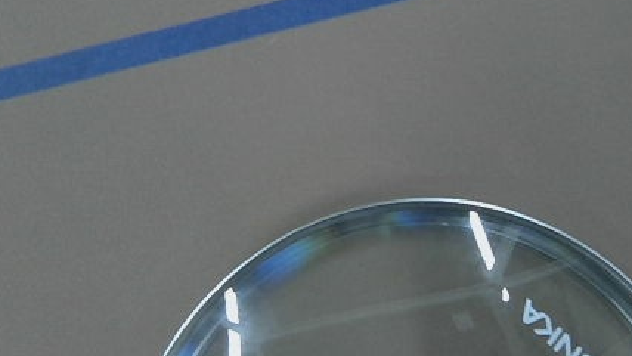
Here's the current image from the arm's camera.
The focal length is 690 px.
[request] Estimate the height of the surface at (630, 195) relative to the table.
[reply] It's 0.0 inches up.
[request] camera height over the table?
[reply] The camera is at 8.6 inches.
